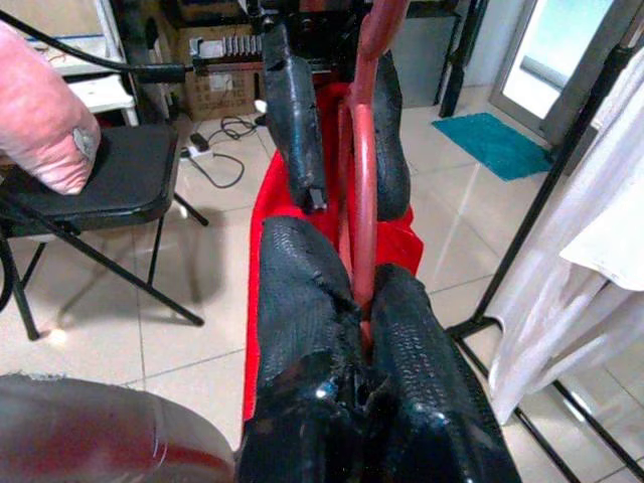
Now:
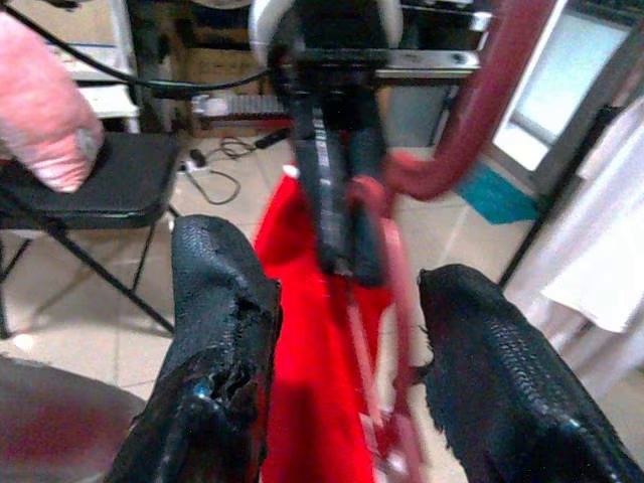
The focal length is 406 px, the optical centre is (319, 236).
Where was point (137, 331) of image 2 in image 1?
[158, 322]
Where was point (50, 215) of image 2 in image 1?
[59, 219]
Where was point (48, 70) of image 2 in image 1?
[36, 73]
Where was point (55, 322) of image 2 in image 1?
[80, 320]
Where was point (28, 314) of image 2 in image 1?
[54, 314]
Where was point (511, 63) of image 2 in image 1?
moved
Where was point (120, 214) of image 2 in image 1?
[126, 211]
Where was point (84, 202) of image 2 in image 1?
[89, 203]
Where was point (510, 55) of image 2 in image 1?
moved
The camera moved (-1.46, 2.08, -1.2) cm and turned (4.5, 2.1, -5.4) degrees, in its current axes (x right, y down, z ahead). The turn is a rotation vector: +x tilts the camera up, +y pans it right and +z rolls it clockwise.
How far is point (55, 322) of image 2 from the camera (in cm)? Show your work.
Same point in image 1: (80, 320)
Lens distortion: small
With the camera's turn undone = (80, 320) rotated by (-4.5, -2.1, 5.4) degrees = (46, 331)
Parallax in x = 46 - 55 = -9 px, too small to triangulate
Estimated depth: about 102.7 cm
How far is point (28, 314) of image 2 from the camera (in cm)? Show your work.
Same point in image 1: (54, 314)
Lens distortion: small
With the camera's turn undone = (54, 314) rotated by (-4.5, -2.1, 5.4) degrees = (20, 323)
Parallax in y = 323 - 314 = 9 px, too small to triangulate
Estimated depth: about 103.2 cm
